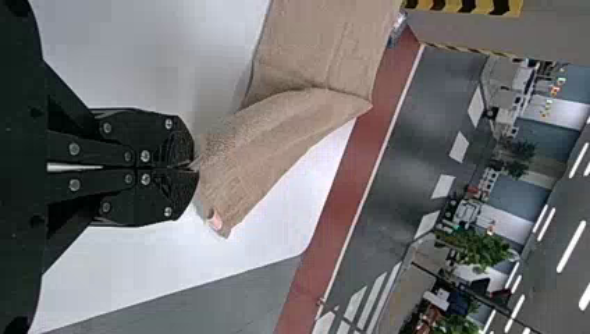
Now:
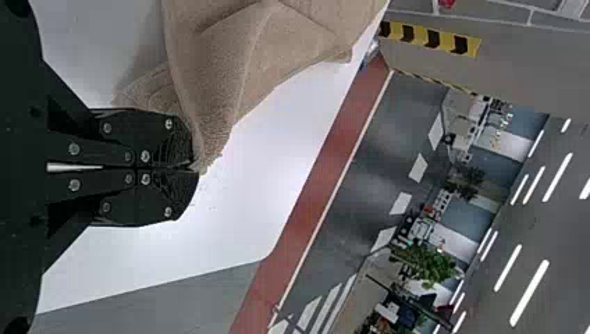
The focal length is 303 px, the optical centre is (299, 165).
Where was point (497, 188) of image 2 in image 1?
[551, 162]
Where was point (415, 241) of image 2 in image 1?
[461, 224]
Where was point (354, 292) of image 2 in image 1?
[400, 281]
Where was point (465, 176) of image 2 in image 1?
[512, 151]
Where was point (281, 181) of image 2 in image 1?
[311, 170]
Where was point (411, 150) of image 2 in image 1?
[449, 130]
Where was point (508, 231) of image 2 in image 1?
[568, 207]
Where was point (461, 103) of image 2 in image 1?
[502, 73]
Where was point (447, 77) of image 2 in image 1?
[486, 44]
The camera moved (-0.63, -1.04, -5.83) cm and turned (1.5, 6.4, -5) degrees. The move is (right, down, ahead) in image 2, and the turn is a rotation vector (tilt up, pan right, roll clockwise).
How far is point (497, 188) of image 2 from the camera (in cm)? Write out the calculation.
Same point in image 1: (551, 162)
Lens distortion: small
Corrected for the turn = (551, 162) rotated by (-1.5, -6.4, 5) degrees = (498, 189)
Shift in x = 498 - 497 = 1 px, too small to triangulate
Estimated depth: about 1315.0 cm
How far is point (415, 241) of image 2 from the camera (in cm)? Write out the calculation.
Same point in image 1: (461, 224)
Lens distortion: small
Corrected for the turn = (461, 224) rotated by (-1.5, -6.4, 5) degrees = (415, 241)
Shift in x = 415 - 415 = 0 px, too small to triangulate
Estimated depth: about 913.7 cm
